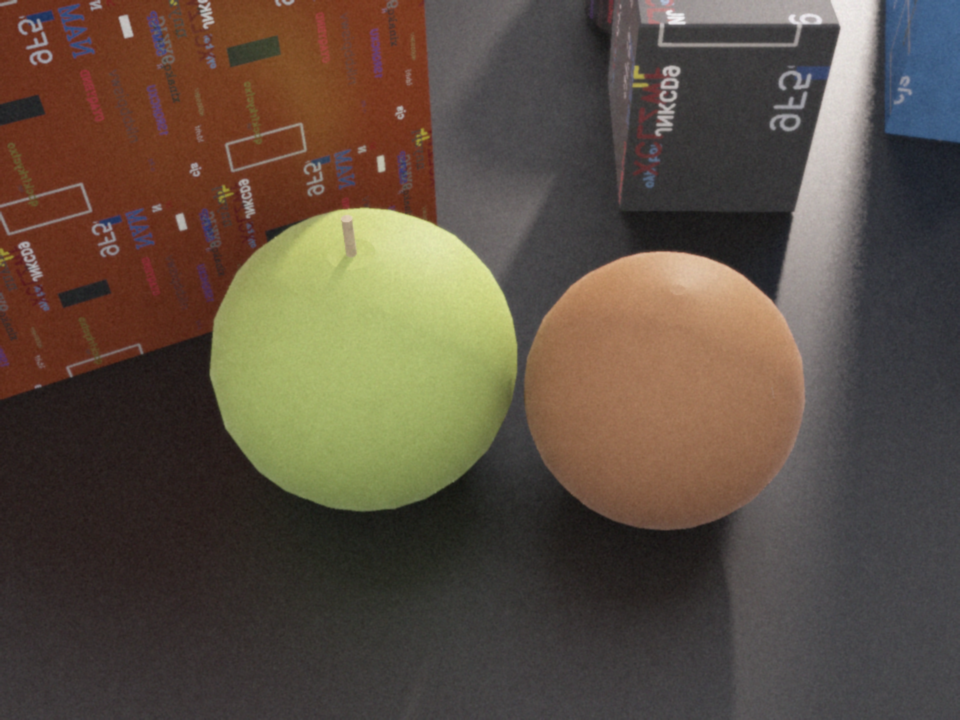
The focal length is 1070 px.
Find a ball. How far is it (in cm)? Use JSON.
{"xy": [664, 390], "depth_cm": 22.7}
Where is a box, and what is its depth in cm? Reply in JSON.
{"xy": [717, 101], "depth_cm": 32.6}
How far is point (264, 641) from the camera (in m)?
0.253
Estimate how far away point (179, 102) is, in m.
0.268
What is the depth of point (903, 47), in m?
0.378
